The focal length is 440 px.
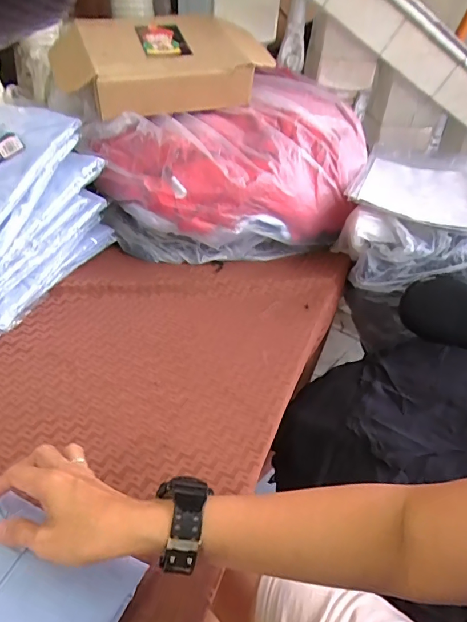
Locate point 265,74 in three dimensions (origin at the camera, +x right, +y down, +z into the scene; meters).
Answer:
(0.064, -0.469, 0.866)

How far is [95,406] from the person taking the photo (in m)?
0.565

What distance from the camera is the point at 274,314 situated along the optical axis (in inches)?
29.43

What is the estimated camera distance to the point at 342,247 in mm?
855

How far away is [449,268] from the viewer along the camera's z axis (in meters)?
0.728

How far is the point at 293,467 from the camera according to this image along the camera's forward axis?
610 millimetres

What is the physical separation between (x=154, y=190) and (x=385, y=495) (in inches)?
21.09

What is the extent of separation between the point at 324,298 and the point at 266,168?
25.3cm

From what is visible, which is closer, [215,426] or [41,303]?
[215,426]

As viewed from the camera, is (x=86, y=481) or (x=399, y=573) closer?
(x=399, y=573)

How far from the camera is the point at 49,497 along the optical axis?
0.349 m

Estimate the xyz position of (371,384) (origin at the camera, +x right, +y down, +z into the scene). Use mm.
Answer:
(207, 110, 654)

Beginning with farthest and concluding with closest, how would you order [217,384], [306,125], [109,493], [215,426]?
[306,125]
[217,384]
[215,426]
[109,493]

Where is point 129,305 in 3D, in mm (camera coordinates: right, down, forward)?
(-176, -10, 743)

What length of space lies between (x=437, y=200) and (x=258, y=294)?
0.379 m

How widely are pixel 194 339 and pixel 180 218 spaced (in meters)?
0.201

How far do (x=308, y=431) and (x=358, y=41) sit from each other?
82.8cm

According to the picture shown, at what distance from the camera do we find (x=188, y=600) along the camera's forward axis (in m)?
0.402

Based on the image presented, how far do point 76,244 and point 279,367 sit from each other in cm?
39.4

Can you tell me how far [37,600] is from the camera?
13.78 inches

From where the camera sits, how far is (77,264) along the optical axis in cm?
76.7

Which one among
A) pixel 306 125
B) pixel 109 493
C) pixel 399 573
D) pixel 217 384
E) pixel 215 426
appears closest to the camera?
pixel 399 573

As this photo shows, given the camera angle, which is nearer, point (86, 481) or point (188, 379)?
point (86, 481)
